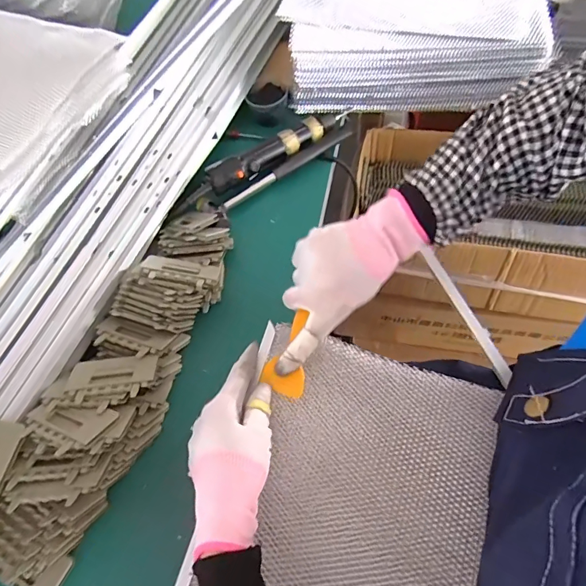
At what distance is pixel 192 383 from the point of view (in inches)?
18.77

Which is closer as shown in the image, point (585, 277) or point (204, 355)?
point (204, 355)

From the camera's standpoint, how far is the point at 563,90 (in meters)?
0.321

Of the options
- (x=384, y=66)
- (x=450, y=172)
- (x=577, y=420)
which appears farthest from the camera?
(x=384, y=66)

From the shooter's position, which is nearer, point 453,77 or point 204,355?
point 204,355

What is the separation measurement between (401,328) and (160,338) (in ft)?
1.805

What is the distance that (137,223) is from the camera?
504mm

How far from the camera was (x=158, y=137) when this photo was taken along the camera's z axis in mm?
538

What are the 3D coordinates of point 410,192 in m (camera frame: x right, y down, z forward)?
(0.109, -0.093, 0.382)

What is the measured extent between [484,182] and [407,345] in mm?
592

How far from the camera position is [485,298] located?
674 millimetres

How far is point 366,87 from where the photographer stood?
1.903 ft

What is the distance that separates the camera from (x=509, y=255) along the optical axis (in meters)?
0.617

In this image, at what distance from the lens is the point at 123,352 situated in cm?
45.2

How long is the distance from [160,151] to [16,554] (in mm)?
455

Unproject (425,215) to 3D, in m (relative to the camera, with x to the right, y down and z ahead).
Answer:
(0.123, -0.072, 0.381)

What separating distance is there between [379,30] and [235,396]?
506 millimetres

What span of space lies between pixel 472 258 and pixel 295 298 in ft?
1.195

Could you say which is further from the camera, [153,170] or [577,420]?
[153,170]

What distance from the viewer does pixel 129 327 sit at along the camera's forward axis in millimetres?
459

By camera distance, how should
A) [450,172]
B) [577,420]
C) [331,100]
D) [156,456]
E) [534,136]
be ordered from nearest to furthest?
[577,420] < [534,136] < [450,172] < [156,456] < [331,100]

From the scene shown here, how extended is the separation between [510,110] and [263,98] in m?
0.401

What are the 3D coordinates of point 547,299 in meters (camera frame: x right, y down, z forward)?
(0.395, 0.009, 0.639)
